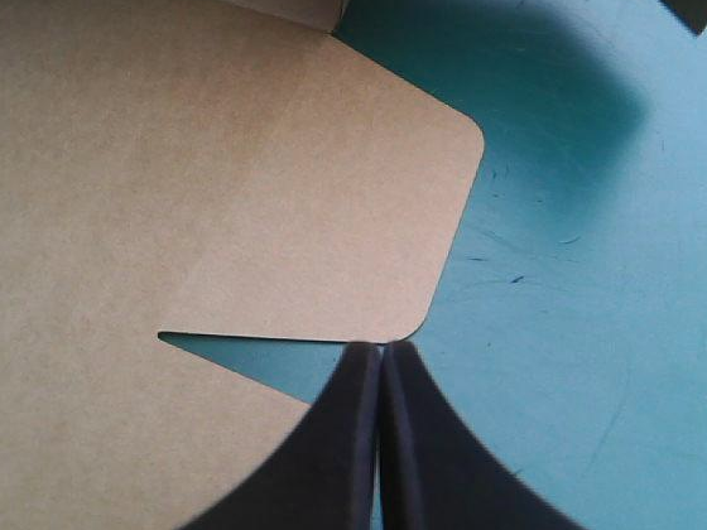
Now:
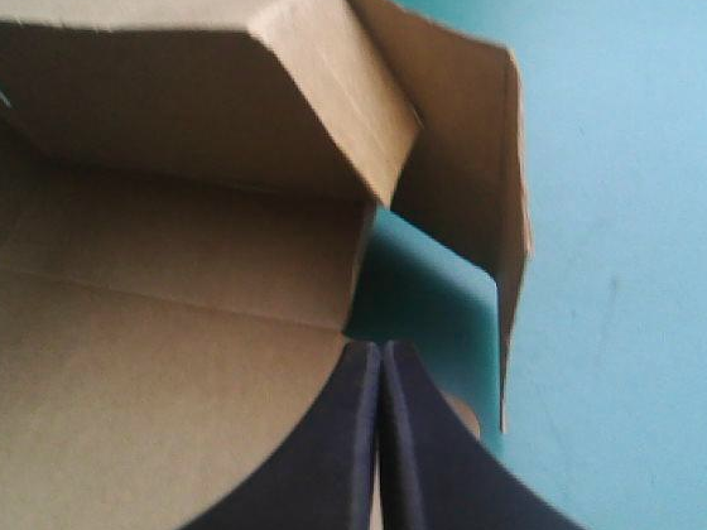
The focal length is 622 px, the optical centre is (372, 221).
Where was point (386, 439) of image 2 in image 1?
on the gripper
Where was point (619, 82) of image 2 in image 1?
out of view
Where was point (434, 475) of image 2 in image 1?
on the gripper
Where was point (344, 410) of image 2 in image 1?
on the gripper
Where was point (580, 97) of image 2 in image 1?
out of view
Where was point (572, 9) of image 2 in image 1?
out of view
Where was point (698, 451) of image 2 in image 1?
out of view
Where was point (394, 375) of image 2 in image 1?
on the gripper
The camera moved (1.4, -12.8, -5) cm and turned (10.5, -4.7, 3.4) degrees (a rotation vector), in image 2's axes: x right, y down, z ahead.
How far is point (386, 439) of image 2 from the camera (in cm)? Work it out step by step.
Match in image 1: it moves with the camera, so can't triangulate
Estimated depth ~ 9.7 cm
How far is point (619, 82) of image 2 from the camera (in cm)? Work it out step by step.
Match in image 1: out of view, so can't triangulate
Estimated depth ~ 53.6 cm
